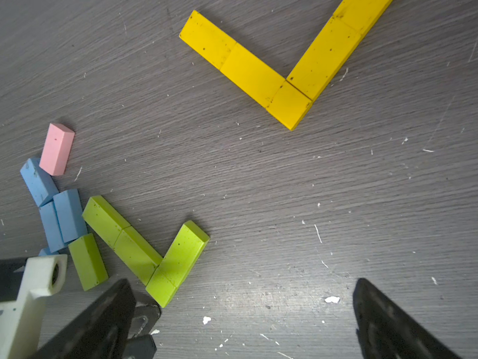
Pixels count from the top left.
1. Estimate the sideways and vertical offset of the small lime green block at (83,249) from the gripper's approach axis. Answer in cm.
21 cm to the left and 14 cm down.
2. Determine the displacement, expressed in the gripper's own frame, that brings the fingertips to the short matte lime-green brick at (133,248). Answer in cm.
14 cm to the left, 12 cm down and 13 cm forward.
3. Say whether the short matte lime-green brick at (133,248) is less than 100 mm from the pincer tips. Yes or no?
No.
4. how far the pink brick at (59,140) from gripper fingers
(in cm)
33 cm.
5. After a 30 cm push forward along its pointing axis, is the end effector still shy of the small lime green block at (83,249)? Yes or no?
No.
